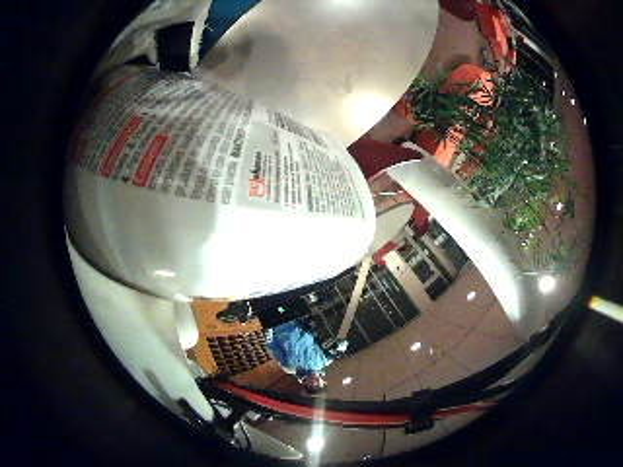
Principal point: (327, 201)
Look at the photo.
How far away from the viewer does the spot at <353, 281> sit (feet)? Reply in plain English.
It's roughly 12.6 ft from the lens.
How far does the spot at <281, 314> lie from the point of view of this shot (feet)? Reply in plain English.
It's roughly 2.6 ft from the lens.
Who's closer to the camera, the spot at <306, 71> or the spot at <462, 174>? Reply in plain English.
The spot at <306, 71> is nearer the lens.
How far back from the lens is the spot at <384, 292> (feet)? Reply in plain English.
Depth: 10.8 ft.
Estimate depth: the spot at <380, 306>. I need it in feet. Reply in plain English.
Roughly 10.5 ft.
